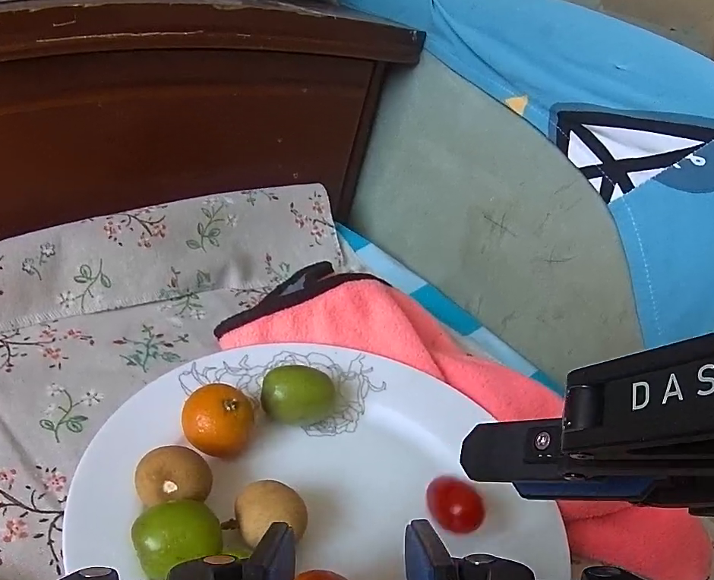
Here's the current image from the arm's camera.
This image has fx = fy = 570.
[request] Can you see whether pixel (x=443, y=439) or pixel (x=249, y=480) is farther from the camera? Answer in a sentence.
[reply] I think pixel (x=443, y=439).
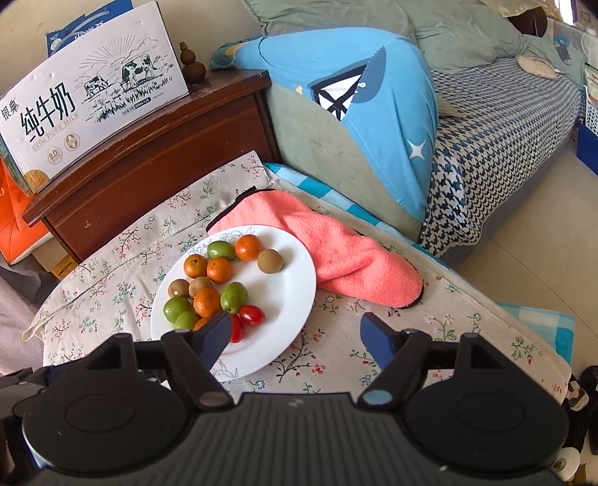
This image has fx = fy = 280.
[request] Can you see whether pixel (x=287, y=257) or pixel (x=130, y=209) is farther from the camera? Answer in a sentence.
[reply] I think pixel (x=130, y=209).
